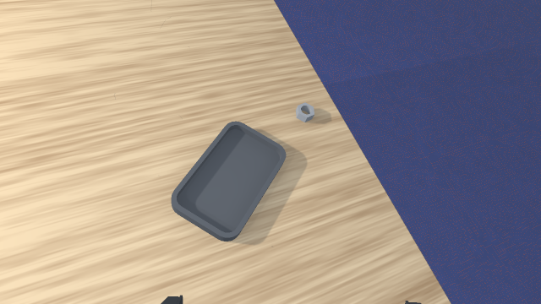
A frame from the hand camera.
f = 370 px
Prompt: Distance of the nut @ (307, 109) from the lens?
Response: 44.6cm.

Prompt: Distance of the spot at pixel (368, 7) from the lens?
Response: 211.3cm.

Prompt: Distance of the tray @ (228, 181) from the lens?
Response: 37.8cm.

Prompt: Distance of the spot at pixel (9, 140) from the lens?
Response: 35.4cm.

Prompt: Distance of the spot at pixel (435, 296) from the lens?
Response: 36.6cm.

